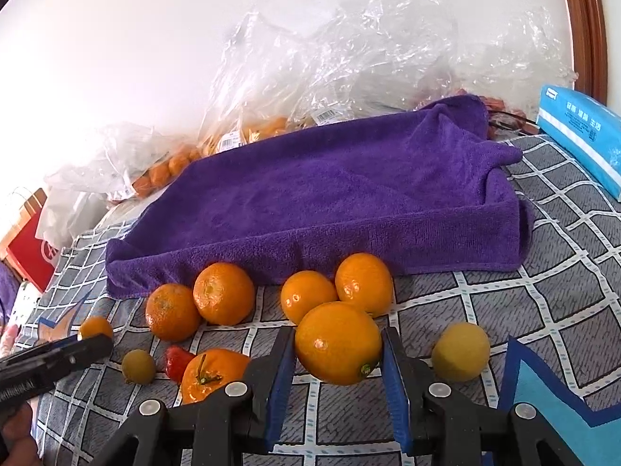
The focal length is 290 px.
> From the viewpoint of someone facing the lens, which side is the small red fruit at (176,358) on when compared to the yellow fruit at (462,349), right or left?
right
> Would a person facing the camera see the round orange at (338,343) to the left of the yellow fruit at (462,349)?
no
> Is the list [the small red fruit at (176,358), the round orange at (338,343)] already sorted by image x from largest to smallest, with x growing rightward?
no
